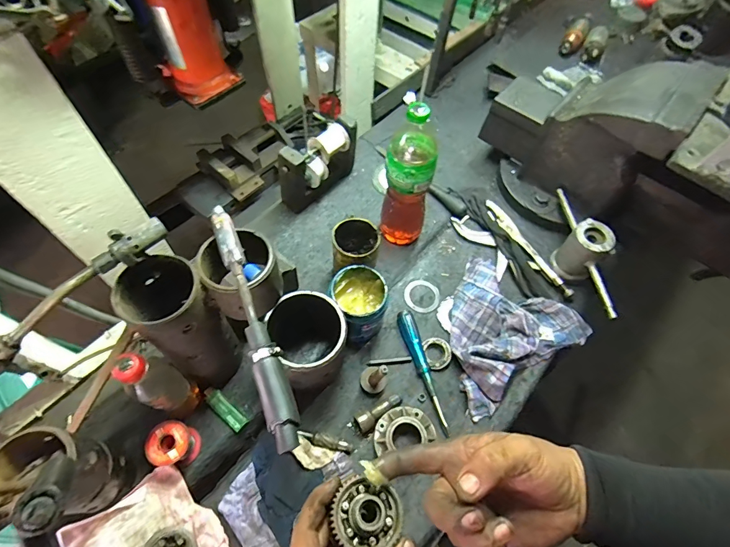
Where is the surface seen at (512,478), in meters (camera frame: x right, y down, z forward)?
(0.115, 0.160, 0.306)

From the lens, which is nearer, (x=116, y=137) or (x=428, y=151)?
(x=428, y=151)

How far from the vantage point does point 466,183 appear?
0.857 metres

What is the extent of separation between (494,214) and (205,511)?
69.4 cm

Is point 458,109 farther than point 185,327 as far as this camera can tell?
Yes

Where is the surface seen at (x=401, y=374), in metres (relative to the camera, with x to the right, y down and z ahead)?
(0.058, 0.161, 0.622)

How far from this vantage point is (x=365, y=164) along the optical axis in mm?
845

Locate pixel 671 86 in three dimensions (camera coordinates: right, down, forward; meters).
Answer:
(0.470, -0.287, 0.601)

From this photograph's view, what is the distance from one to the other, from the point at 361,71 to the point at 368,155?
0.234 m

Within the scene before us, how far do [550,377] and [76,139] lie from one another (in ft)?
4.945

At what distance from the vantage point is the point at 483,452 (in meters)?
0.305

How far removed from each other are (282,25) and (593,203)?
2.936 ft

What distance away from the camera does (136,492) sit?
516 mm

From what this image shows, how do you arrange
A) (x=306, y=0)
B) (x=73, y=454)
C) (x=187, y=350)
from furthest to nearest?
(x=306, y=0) > (x=187, y=350) > (x=73, y=454)

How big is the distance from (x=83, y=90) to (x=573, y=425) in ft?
9.702

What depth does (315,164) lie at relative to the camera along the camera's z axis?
71.8cm

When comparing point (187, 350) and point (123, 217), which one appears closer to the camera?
point (187, 350)

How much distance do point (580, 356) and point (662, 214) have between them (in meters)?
0.945

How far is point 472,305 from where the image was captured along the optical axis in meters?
0.668

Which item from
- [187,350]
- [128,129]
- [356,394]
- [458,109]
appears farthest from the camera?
[128,129]

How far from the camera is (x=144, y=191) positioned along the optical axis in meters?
2.286

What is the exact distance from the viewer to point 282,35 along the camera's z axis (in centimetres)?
106.5

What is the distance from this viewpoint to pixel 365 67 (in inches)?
36.73
